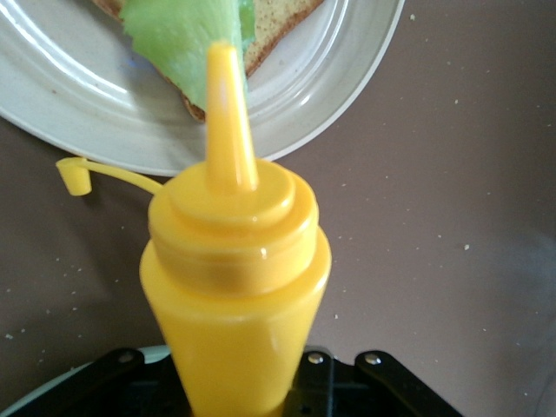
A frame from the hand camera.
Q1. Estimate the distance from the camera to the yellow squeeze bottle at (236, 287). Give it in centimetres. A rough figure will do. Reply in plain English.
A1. The camera's distance to the yellow squeeze bottle at (236, 287) comes out to 7 cm.

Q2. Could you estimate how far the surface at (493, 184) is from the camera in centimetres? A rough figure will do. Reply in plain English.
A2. The scene depth at the surface at (493, 184) is 26 cm.

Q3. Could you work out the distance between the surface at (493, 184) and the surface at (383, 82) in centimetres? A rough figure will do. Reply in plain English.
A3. As the crow flies, the surface at (493, 184) to the surface at (383, 82) is 14 cm.

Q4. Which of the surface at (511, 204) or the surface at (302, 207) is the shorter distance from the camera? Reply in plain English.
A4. Depth-wise, of the surface at (511, 204) and the surface at (302, 207), the nearer is the surface at (302, 207).

